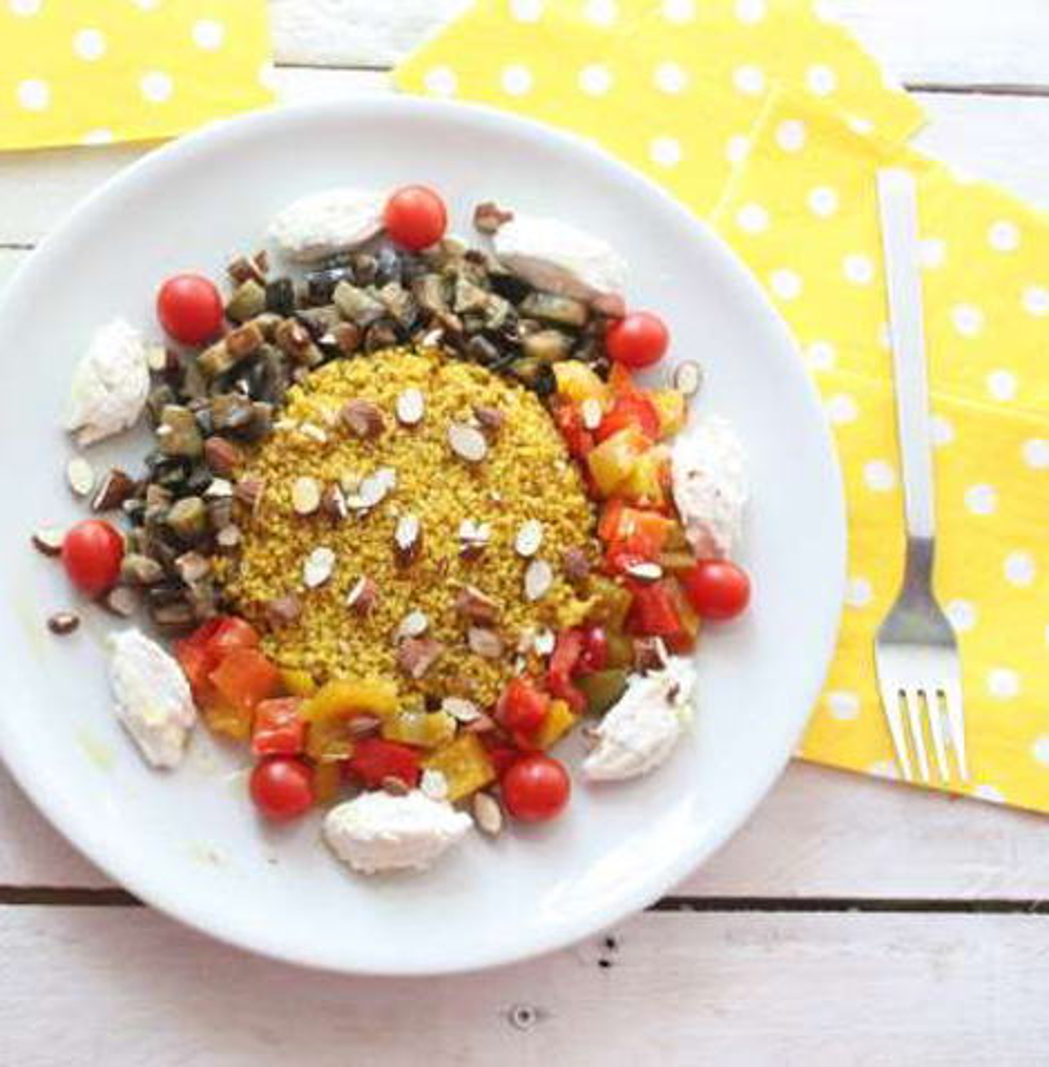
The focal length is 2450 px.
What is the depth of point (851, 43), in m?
0.856
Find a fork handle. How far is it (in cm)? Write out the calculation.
Pixel: (909, 344)
Opposite edges: (896, 170), (922, 536)
Apparent size = sqrt((922 - 896)**2 + (536 - 170)**2) = 367 px
True size ~ 12.4 cm
Depth = focal length * true size / apparent size = 2450 * 12.4 / 367 = 82.8 cm
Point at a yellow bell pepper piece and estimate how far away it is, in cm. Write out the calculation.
Pixel: (351, 699)
Opposite edges: (304, 706), (396, 695)
Apparent size = sqrt((396 - 304)**2 + (706 - 695)**2) = 93 px
True size ~ 2.8 cm
Depth = focal length * true size / apparent size = 2450 * 2.8 / 93 = 73.8 cm
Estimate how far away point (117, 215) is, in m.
0.765
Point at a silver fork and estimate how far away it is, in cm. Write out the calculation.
Pixel: (916, 608)
Opposite edges: (898, 170), (929, 777)
Apparent size = sqrt((929 - 898)**2 + (777 - 170)**2) = 608 px
True size ~ 20.0 cm
Depth = focal length * true size / apparent size = 2450 * 20.0 / 608 = 80.6 cm
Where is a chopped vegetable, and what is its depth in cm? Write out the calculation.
Pixel: (463, 766)
Opposite edges: (434, 753), (494, 780)
Apparent size = sqrt((494 - 434)**2 + (780 - 753)**2) = 66 px
True size ~ 2.0 cm
Depth = focal length * true size / apparent size = 2450 * 2.0 / 66 = 74.2 cm
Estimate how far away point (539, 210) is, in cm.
79.4
